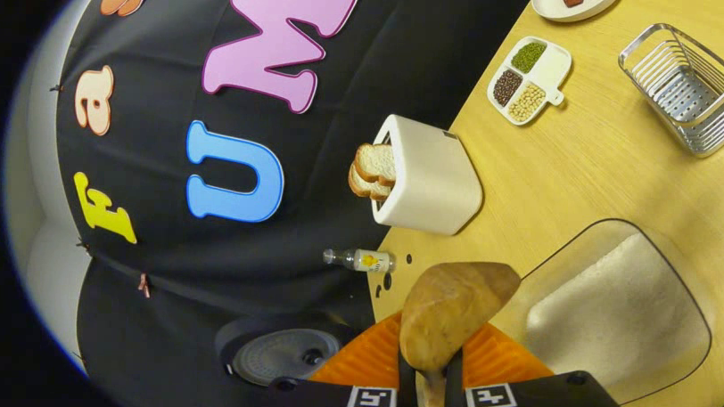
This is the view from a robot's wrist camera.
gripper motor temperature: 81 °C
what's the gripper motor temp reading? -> 81 °C
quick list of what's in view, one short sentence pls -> There's a white toaster with bread, a small bottle, a divided dish, a wire basket, a clear tray, large letters on a black cloth, and a brownish-yellow item in the gripper.
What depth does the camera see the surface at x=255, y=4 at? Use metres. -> 0.470 m
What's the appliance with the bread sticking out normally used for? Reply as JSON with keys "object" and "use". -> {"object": "toaster", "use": "toasting slices of bread"}
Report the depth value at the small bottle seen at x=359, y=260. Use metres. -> 0.676 m
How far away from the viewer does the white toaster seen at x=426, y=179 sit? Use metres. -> 0.394 m
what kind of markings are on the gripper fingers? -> black and white square tag patterns
